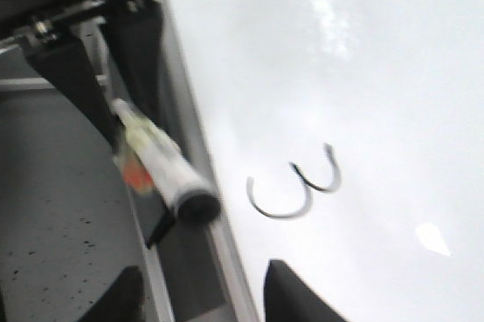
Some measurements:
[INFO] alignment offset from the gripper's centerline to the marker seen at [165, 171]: 1.5 cm left / 2.2 cm up.
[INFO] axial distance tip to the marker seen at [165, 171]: 4.0 cm.
